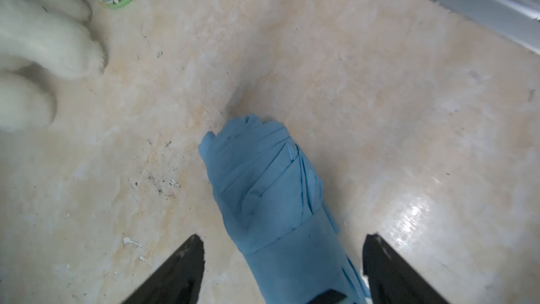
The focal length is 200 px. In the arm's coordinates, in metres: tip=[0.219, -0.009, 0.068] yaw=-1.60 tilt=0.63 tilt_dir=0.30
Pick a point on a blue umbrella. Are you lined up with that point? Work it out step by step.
Blue umbrella: at (278, 204)
Where the gripper would land if lowered vertically: (284, 234)
Offset right in the image ≈ -0.003 m
Offset up in the image ≈ 0.014 m
Image right, in the arm's axes = (cos(yaw), sin(yaw)) = (cos(-1.60), sin(-1.60)) = (-0.029, -1.000)
Image up, in the arm's axes = (-sin(yaw), cos(yaw)) = (1.000, -0.029)
Move = offset right × image right + offset up × image up = -0.003 × (-0.029, -1.000) + 0.014 × (1.000, -0.029) = (0.014, 0.003) m
Target = tip + move = (0.219, -0.009) + (0.014, 0.003) = (0.233, -0.006) m
Length of the move = √(0.014² + 0.003²) = 0.014 m
Lined up (within 0.02 m)? 0.014 < 0.02, so yes
